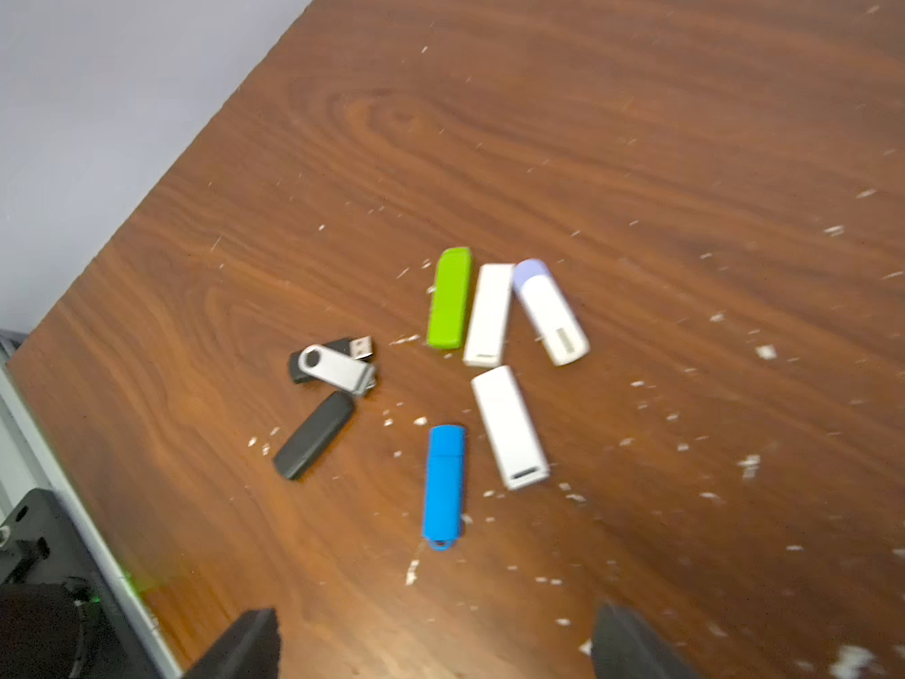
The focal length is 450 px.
The alignment correction needed for the lime-green drive at 457,258 in the gripper frame is 21 millimetres to the right and 27 millimetres up.
Taken left-right from the claw, the white drive at 520,457 is located 47 millimetres to the right.
In the photo, the blue drive at 444,486 is found to the right of the gripper.
